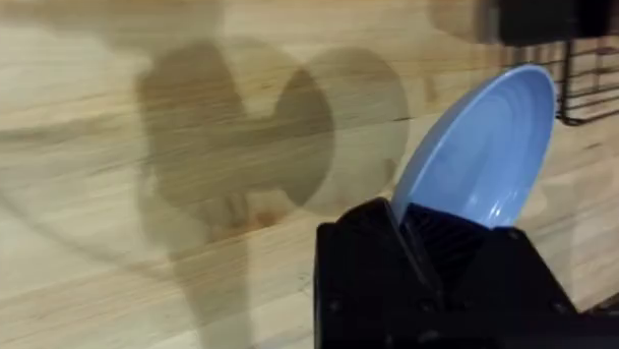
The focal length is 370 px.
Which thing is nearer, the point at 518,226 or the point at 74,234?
the point at 74,234

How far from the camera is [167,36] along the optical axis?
0.323 meters

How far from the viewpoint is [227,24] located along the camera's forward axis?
1.121ft

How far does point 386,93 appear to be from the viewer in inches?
16.99

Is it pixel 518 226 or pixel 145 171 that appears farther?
pixel 518 226

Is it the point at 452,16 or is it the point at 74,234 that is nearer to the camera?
the point at 74,234

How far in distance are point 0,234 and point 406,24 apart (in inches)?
17.34

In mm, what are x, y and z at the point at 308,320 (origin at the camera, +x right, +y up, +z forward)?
(-1, -180, 454)

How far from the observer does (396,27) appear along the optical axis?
1.373 ft

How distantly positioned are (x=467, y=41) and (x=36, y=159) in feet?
1.562

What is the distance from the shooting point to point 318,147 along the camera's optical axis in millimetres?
409

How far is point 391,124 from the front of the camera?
445 mm

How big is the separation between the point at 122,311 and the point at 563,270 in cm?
72.9

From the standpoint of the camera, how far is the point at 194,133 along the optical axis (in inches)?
13.77

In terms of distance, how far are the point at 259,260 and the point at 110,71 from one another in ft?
0.769

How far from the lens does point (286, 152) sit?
0.394 meters

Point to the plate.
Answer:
(489, 148)

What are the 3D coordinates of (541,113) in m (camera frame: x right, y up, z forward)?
(0.138, 0.036, 0.221)
